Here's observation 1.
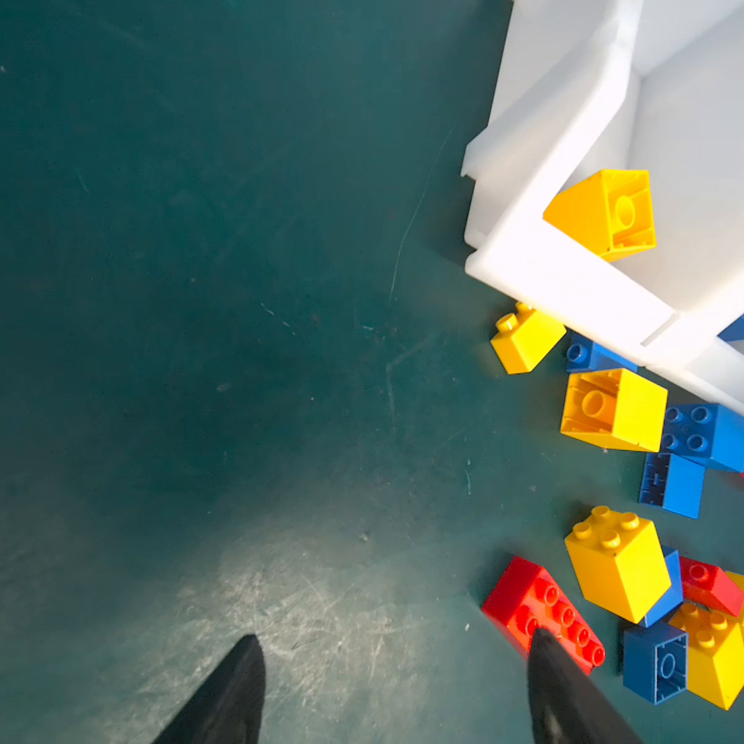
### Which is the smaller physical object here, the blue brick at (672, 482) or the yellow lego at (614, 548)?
blue brick

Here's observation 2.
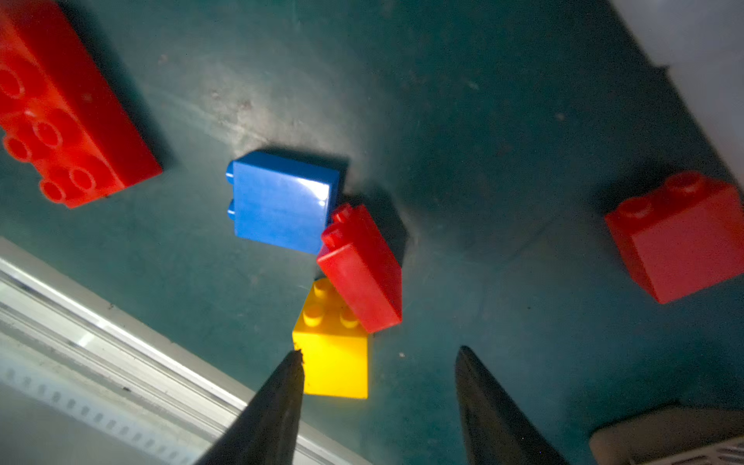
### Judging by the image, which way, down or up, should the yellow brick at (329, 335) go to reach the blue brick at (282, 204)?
up

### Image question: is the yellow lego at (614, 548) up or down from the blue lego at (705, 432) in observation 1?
down

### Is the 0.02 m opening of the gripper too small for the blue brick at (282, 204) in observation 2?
yes

